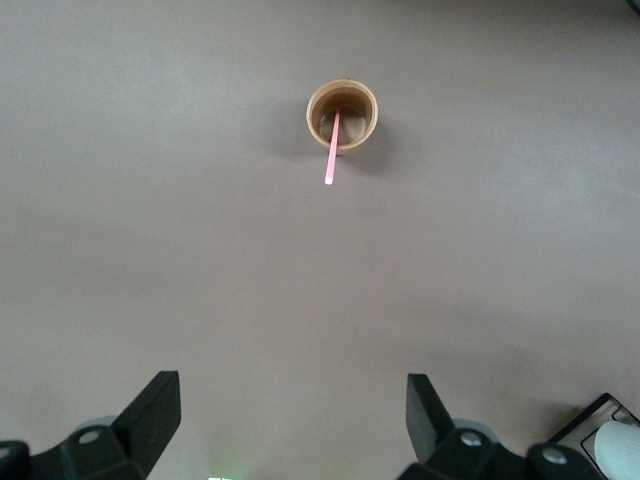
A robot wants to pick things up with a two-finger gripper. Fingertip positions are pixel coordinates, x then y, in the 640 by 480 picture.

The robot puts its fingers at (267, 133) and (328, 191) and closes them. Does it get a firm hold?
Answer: No

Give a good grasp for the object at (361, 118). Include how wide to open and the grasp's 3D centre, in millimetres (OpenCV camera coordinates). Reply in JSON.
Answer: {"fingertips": [[306, 104], [362, 150]], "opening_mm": 90, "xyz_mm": [15, -141, 477]}

